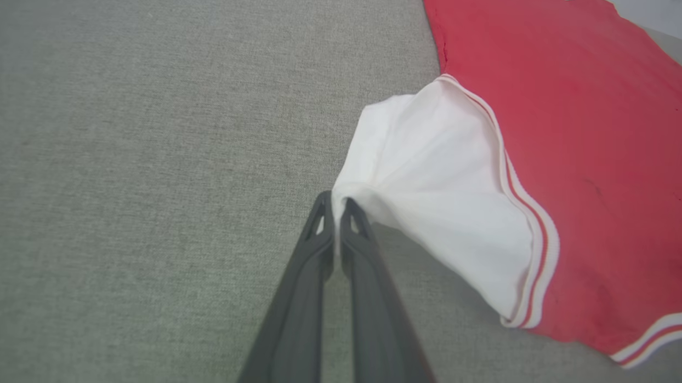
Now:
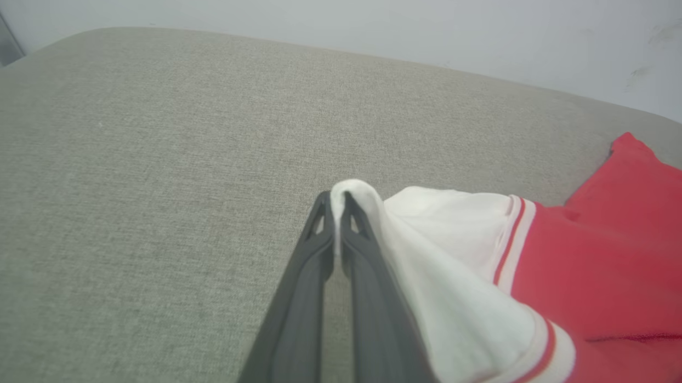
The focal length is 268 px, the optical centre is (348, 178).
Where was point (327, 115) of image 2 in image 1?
[373, 12]
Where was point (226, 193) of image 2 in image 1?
[290, 78]
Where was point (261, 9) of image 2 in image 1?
out of view
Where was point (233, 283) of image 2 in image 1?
[310, 151]
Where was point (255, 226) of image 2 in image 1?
[322, 106]
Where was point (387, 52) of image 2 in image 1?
out of view
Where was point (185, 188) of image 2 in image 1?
[250, 73]
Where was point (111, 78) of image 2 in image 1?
out of view
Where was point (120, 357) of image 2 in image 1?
[221, 206]
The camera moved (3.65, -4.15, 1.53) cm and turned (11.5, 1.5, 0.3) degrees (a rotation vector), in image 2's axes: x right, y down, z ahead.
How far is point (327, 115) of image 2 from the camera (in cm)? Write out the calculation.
Same point in image 1: (373, 12)
Lens distortion: small
Corrected for the turn = (373, 12) rotated by (-11.5, -1.5, -0.3) degrees = (363, 79)
Disparity in x = 363 - 327 = 36 px
Pixels from centre = 363 - 348 = 15 px
Depth = (focal length * move right - pixels from centre * move ahead) / disparity = (268 * 3.65 - 15 * 1.53) / 36 = (978.2 - 22.95) / 36 = 955.25 / 36 = 26.5 cm
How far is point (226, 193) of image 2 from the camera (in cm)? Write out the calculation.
Same point in image 1: (290, 78)
Lens distortion: small
Corrected for the turn = (290, 78) rotated by (-11.5, -1.5, -0.3) degrees = (285, 136)
Disparity in x = 285 - 226 = 59 px
Pixels from centre = 285 - 348 = -63 px
Depth = (focal length * move right - pixels from centre * move ahead) / disparity = (268 * 3.65 - (-63) * 1.53) / 59 = (978.2 - (-96.39)) / 59 = 1074.59 / 59 = 18.2 cm
